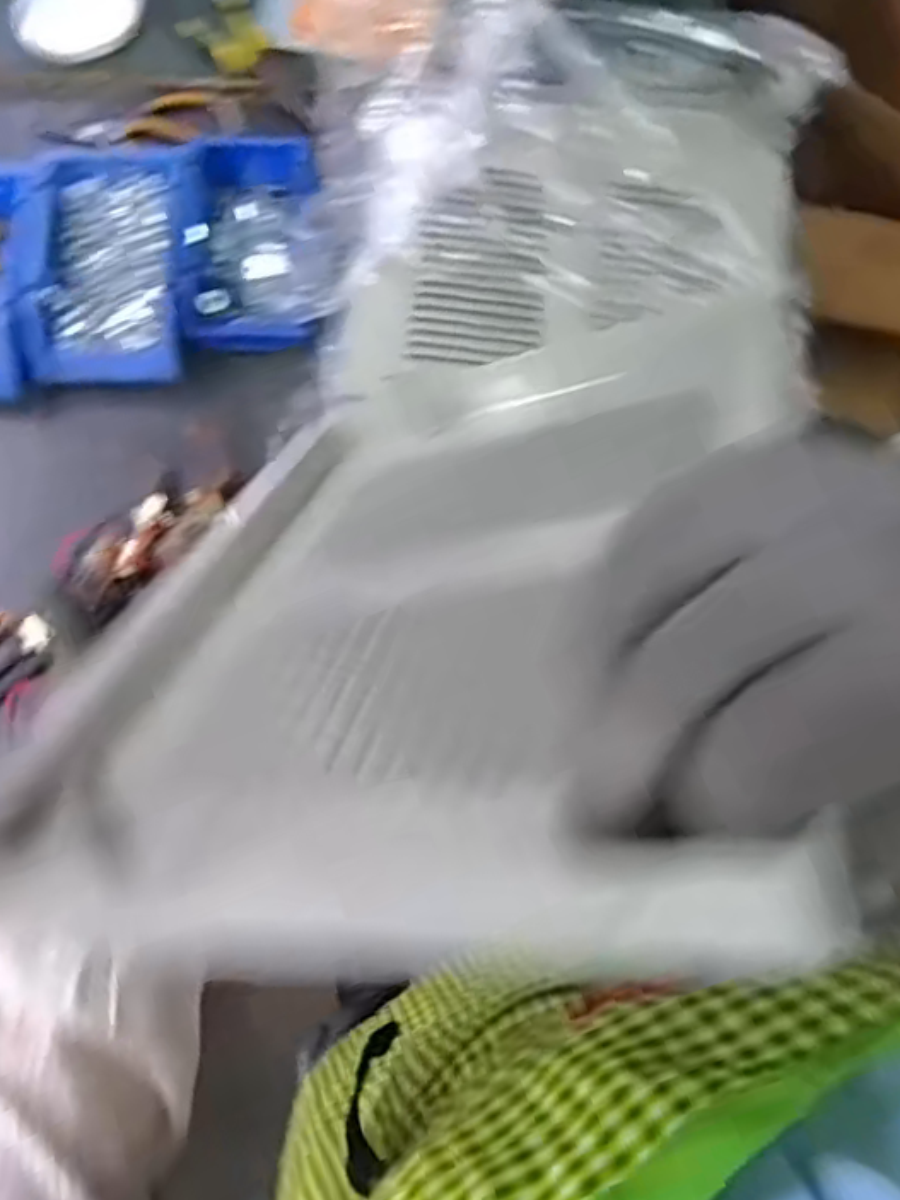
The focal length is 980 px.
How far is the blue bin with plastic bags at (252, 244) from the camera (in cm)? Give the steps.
Opposite edges: (251, 136), (251, 353)
Real size ≈ 17.7 cm
Apparent size = 353 - 136 = 217 px
Depth = focal length · real size / apparent size = 980 · 17.7 / 217 = 79.9 cm
